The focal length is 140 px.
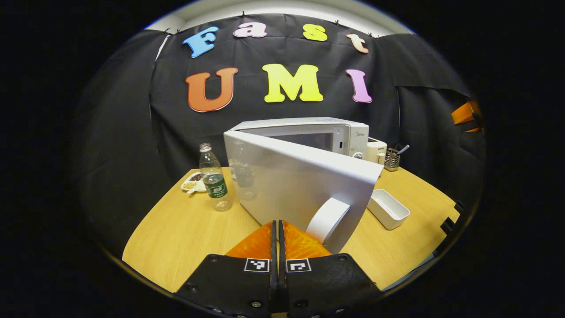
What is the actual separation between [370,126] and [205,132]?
1.013 meters

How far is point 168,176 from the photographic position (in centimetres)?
64.1

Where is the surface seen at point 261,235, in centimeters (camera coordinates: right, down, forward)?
(-1.8, 7.5, 10.8)

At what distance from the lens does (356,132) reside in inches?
13.24

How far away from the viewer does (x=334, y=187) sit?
117 millimetres

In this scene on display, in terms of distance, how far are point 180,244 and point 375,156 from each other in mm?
660

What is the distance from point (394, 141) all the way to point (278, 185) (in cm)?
104.0

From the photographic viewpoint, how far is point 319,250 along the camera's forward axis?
8.1 centimetres

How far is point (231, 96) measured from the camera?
2.103 feet

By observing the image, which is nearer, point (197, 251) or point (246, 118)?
point (197, 251)

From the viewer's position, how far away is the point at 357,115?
30.63 inches

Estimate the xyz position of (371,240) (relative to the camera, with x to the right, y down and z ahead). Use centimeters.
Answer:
(19.9, 19.9, 21.5)

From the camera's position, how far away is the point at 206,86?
585 millimetres

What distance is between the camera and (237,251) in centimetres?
8.0

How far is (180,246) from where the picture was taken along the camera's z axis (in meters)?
0.204

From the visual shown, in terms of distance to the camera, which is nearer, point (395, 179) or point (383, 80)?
point (395, 179)

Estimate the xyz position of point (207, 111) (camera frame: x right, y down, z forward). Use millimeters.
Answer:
(-389, -299, 629)

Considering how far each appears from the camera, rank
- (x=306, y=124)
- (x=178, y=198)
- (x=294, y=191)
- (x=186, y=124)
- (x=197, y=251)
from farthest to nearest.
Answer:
(x=186, y=124) > (x=178, y=198) > (x=306, y=124) > (x=197, y=251) > (x=294, y=191)

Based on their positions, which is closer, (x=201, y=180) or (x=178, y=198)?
(x=178, y=198)

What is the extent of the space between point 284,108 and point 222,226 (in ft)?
2.260

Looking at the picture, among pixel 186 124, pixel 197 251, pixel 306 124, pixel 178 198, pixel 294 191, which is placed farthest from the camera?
pixel 186 124

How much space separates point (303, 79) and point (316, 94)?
4.87 inches

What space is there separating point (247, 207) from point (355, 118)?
33.66 inches
